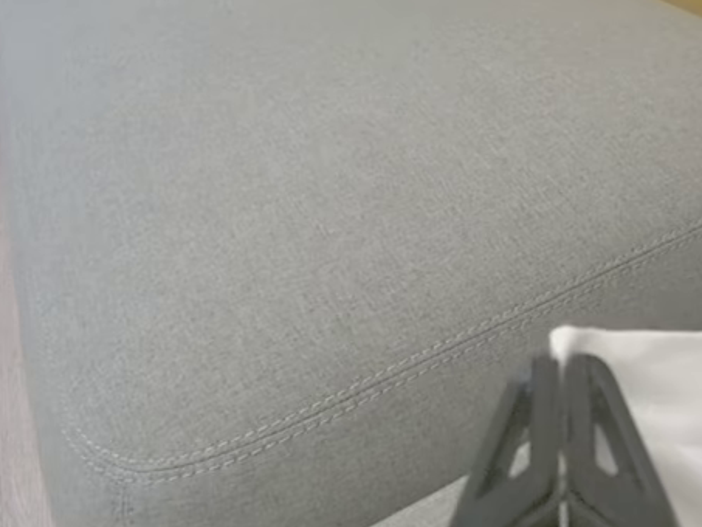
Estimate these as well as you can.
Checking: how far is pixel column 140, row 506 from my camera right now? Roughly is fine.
Depth: 38 cm.

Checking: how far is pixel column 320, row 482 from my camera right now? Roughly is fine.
Depth: 37 cm.

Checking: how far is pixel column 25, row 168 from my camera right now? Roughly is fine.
Depth: 63 cm.

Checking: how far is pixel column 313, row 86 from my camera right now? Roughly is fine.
Depth: 57 cm.

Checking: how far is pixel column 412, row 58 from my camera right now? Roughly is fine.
Depth: 57 cm.

